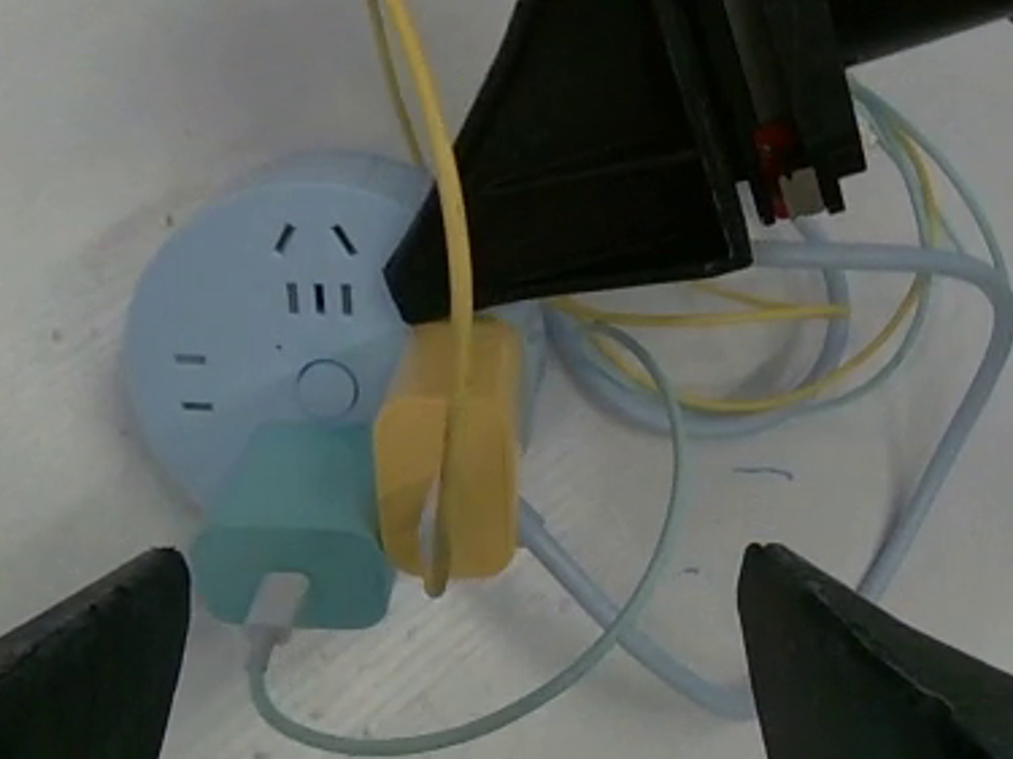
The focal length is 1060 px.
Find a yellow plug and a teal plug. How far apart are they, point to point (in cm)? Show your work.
Yellow plug: pixel (449, 474), depth ~ 20.7 cm
Teal plug: pixel (295, 525), depth ~ 21.5 cm
Difference in the image plane ~ 3.4 cm
Depth difference = 21.5 - 20.7 = 0.8 cm
Total distance = sqrt(difference in the image plane**2 + depth difference**2) = sqrt(3.4**2 + 0.8**2) = 3.5 cm
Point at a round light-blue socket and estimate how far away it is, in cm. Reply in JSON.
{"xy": [279, 338], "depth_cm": 24.1}
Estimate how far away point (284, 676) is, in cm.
28.7
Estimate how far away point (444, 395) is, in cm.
20.5
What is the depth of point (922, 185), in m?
0.404
